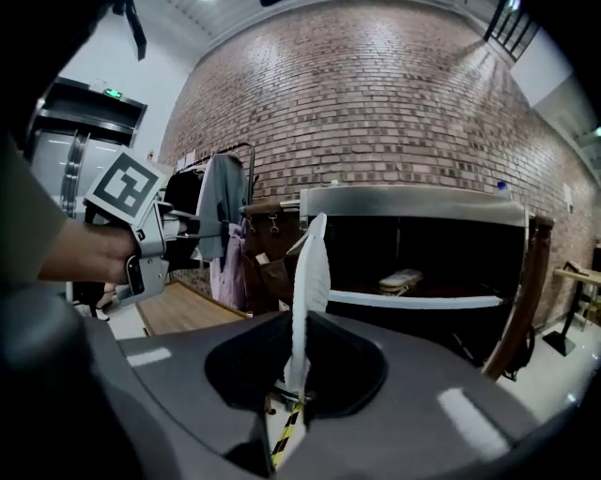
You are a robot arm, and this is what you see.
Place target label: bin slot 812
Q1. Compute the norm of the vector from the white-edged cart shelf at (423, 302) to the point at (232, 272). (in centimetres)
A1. ~74.5 cm

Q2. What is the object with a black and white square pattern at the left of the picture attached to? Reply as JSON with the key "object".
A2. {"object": "a hand-held gripper"}

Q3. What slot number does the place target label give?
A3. slot 812

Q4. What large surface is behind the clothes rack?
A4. a brick wall

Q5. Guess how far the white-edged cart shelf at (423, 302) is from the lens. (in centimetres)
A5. ~30.5 cm

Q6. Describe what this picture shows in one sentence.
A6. A wide-angle view of a room with a brick wall, clothes hanging on a rack, a dark surface in front, and a hand holding a gripper device on the left.

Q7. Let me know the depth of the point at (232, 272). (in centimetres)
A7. ~62.8 cm

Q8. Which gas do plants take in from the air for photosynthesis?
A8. carbon dioxide

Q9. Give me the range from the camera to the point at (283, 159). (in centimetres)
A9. ~90.7 cm

